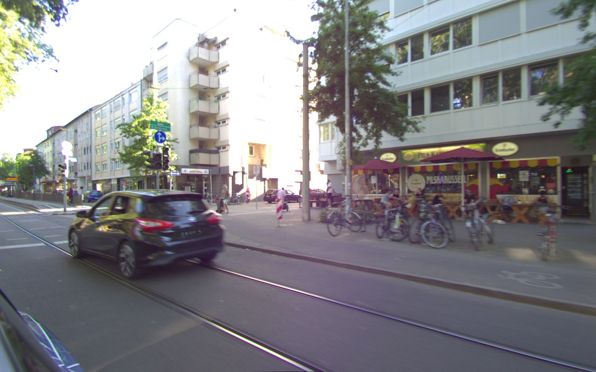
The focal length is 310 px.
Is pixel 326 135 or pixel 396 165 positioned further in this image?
pixel 326 135

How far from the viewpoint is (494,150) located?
13815mm

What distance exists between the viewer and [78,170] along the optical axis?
6069cm

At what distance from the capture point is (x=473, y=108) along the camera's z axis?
44.5 feet

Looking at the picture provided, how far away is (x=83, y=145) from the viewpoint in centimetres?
5793

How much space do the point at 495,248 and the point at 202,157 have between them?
29.0 meters

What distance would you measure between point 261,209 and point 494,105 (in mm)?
26949

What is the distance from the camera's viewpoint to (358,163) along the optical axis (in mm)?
12993

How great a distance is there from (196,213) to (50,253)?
5227 millimetres

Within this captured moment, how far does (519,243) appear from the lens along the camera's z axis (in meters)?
7.66

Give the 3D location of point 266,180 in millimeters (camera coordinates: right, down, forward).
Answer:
(-3094, -486, 35924)

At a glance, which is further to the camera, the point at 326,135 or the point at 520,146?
the point at 326,135

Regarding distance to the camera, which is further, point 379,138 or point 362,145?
point 379,138

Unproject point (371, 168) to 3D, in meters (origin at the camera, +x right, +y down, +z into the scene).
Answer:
(3.82, -0.79, 15.12)

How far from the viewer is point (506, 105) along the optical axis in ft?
41.9

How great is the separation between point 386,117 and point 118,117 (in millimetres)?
43596

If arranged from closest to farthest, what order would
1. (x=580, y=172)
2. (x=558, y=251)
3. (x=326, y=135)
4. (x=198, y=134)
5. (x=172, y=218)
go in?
(x=172, y=218) < (x=558, y=251) < (x=580, y=172) < (x=326, y=135) < (x=198, y=134)

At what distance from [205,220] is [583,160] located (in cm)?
1442

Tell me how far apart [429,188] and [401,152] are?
2.45 metres

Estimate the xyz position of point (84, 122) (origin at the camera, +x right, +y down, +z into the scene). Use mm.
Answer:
(-39168, -11438, 57978)

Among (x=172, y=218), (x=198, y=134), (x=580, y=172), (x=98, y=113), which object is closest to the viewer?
(x=172, y=218)

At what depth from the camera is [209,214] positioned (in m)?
4.97

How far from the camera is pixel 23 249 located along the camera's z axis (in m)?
7.98
